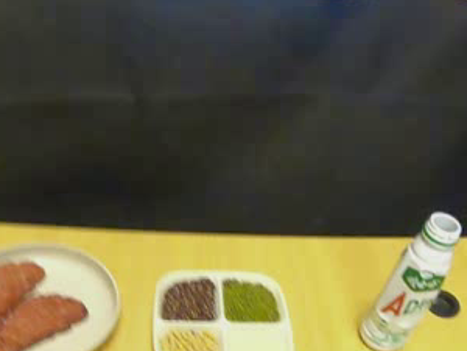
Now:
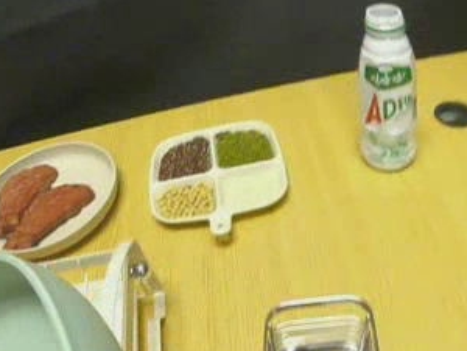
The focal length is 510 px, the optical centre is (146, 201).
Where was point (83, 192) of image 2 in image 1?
[76, 308]
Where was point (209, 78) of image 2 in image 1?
[214, 208]
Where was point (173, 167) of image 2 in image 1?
[178, 306]
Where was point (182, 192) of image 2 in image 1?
[187, 338]
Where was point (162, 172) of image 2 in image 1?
[166, 309]
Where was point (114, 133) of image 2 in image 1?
[112, 246]
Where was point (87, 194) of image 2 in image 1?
[80, 311]
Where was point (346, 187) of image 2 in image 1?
out of view
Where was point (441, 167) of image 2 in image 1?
out of view
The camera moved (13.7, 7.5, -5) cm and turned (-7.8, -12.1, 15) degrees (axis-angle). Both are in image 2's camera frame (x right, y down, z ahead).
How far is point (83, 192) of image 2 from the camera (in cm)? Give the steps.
Same point in image 1: (76, 308)
Lens distortion: too large to triangulate
Estimated depth: about 61.0 cm
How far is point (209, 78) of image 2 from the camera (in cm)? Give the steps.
Same point in image 1: (214, 208)
Lens distortion: too large to triangulate
Estimated depth: about 78.1 cm
